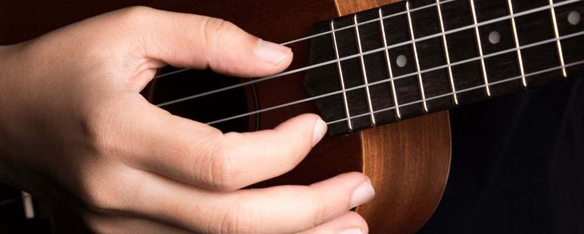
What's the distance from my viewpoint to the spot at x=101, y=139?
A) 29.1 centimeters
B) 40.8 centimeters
A
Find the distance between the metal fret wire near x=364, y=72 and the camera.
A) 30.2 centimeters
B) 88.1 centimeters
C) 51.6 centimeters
A
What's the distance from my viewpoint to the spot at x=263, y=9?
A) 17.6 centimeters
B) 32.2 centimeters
B
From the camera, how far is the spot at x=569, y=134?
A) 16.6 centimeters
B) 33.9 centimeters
B
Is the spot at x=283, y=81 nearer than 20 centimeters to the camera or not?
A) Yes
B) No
B
